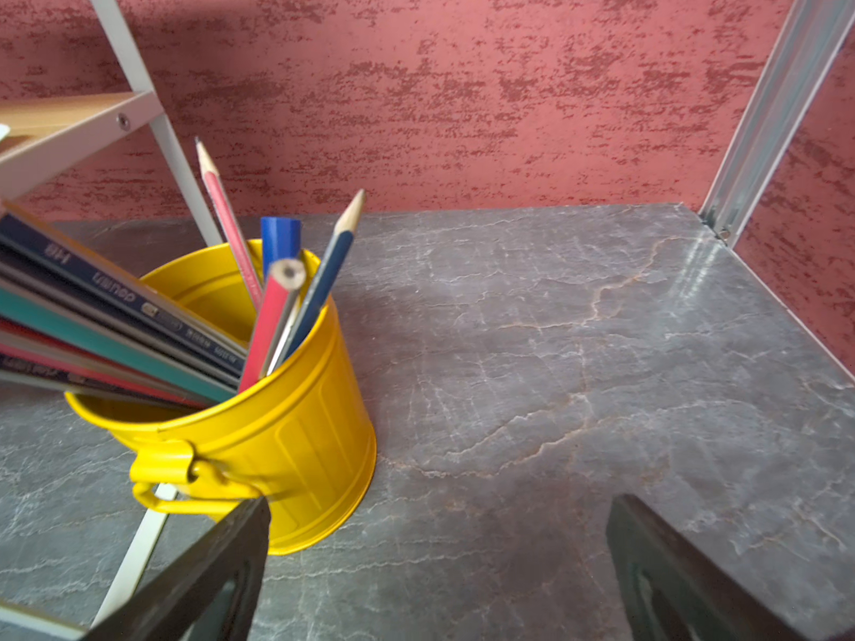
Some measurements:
> Would the tool's pointing direction hit within 0.94 in of the yellow cup?
No.
